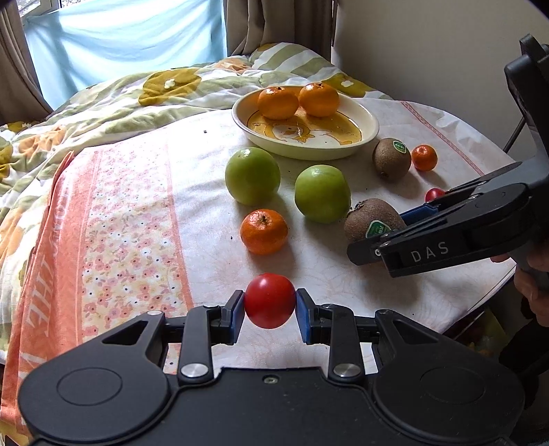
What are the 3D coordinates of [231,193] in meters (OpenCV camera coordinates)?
(-0.040, -0.028, 0.238)

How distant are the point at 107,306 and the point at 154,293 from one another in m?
0.05

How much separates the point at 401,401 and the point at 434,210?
17.9cm

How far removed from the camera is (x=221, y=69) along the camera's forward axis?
859 mm

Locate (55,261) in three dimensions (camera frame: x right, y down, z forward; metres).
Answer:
(-0.231, 0.037, 0.197)

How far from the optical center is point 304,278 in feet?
0.67

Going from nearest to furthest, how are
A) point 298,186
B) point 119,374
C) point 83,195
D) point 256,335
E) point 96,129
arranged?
1. point 119,374
2. point 256,335
3. point 298,186
4. point 83,195
5. point 96,129

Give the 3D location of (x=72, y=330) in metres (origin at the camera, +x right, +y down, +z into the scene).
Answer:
(-0.176, 0.090, 0.158)

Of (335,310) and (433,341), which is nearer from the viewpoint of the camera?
(433,341)

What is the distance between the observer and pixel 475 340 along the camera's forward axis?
0.62 metres

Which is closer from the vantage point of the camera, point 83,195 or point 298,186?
point 298,186

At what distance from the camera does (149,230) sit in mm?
233

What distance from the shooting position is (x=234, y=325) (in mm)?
107

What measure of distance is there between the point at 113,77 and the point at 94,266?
146.8 cm

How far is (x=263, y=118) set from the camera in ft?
1.18

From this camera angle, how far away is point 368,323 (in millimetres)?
93

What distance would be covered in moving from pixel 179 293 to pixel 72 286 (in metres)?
0.12

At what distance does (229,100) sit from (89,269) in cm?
73.3

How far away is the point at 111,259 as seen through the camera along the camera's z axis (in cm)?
20.9

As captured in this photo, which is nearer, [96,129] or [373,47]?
[96,129]

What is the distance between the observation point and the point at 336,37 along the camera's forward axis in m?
1.19

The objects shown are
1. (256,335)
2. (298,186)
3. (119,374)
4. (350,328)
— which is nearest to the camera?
(119,374)

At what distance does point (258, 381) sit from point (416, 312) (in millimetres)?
180
